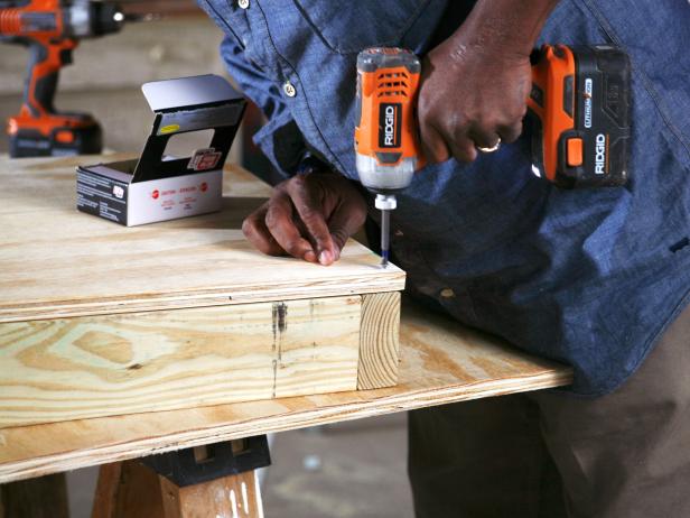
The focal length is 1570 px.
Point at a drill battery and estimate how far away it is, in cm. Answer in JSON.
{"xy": [581, 114], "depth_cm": 135.8}
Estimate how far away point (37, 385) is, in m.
1.31
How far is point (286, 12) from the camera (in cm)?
138.0
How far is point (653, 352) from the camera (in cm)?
143.5
